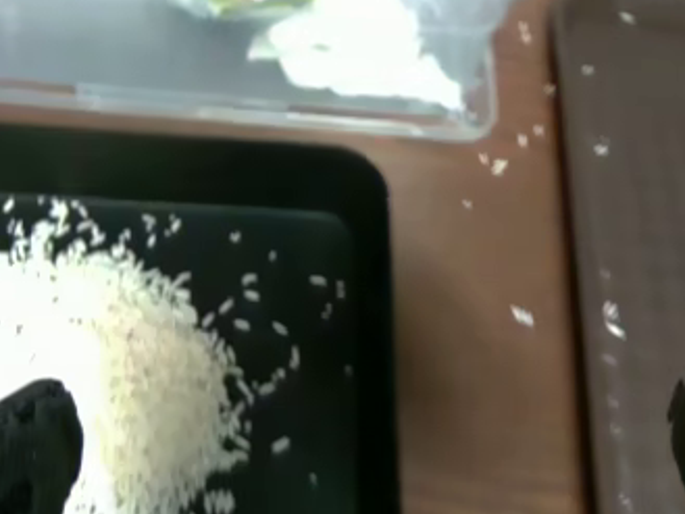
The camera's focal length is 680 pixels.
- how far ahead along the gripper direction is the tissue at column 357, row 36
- 23.8 centimetres.
